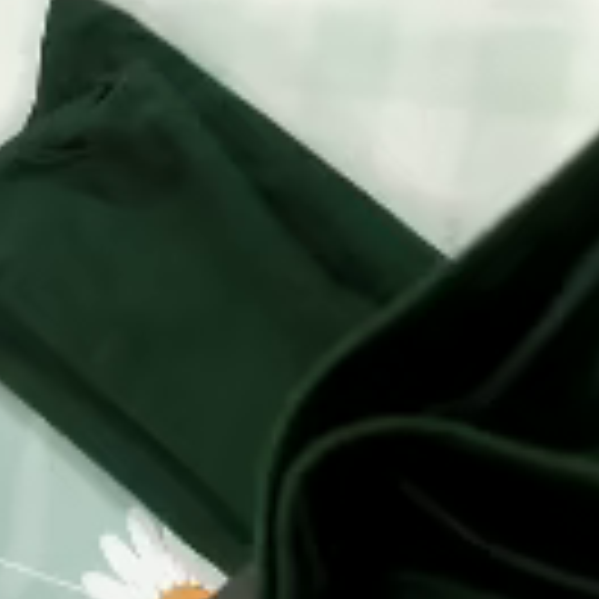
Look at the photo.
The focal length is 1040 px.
I want to know how far pixel <279, 74> is from the camera.
1) 0.225m
2) 0.494m
Answer:
2
distance pixel <88, 328> and pixel <206, 465>
1) 0.041m
2) 0.197m
3) 0.090m
4) 0.433m
Answer:
3
Would you say pixel <138, 297> lies more than 0.36m from where the camera is?
1) No
2) Yes
Answer:
2
Depth estimate for pixel <551, 38>, please.
1) 0.454m
2) 0.186m
3) 0.291m
4) 0.119m
Answer:
1
How far is pixel <111, 20> from me, looking through this camera?
1) 0.519m
2) 0.247m
Answer:
1
please estimate depth for pixel <206, 465>
1) 0.468m
2) 0.963m
Answer:
1
Distance of pixel <297, 338> from the lens?
1) 0.463m
2) 0.284m
Answer:
1
